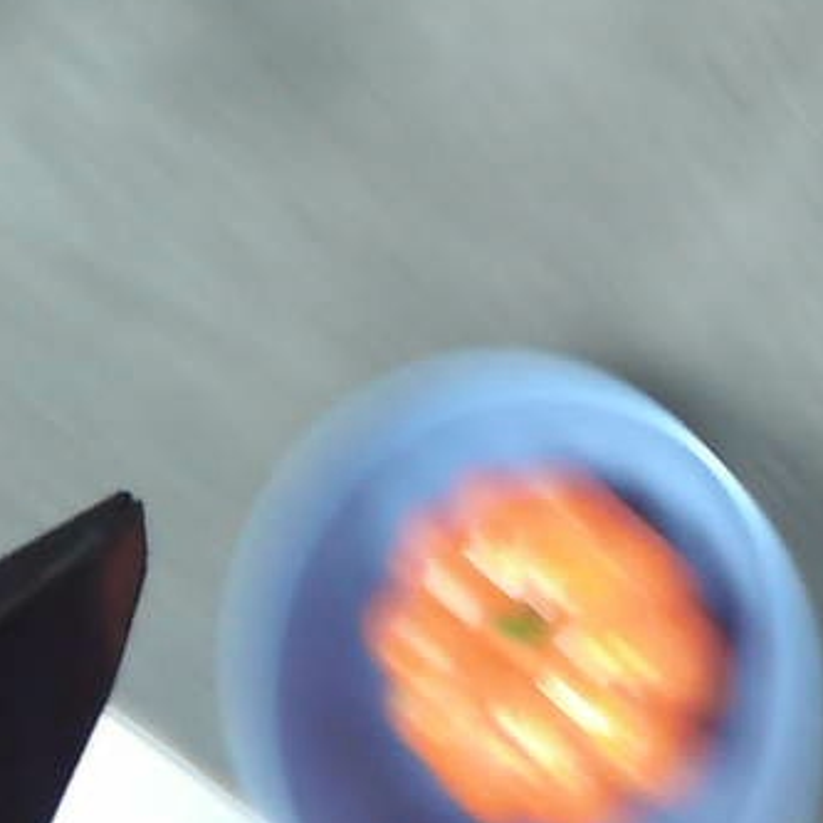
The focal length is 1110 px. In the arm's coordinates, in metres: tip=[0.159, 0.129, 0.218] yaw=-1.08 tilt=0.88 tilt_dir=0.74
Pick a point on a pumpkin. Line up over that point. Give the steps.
Pumpkin: pixel (544, 646)
Going straight down, the gripper lands at: (707, 693)
Error right in the picture ~ -0.036 m
Error up in the picture ~ 0.010 m
Picture right, in the arm's axes = (cos(yaw), sin(yaw)) = (cos(-1.08), sin(-1.08)) = (0.471, -0.882)
Picture up, in the arm's axes = (-sin(yaw), cos(yaw)) = (0.882, 0.471)
Move = error right * picture right + error up * picture up = -0.036 * (0.471, -0.882) + 0.010 * (0.882, 0.471) = (-0.008, 0.036) m
Target = tip + move = (0.159, 0.129) + (-0.008, 0.036) = (0.151, 0.165) m
Length of the move = sqrt((-0.008)**2 + 0.036**2) = 0.037 m
Already lined up (within 0.02 m)? 0.037 >= 0.02, so no
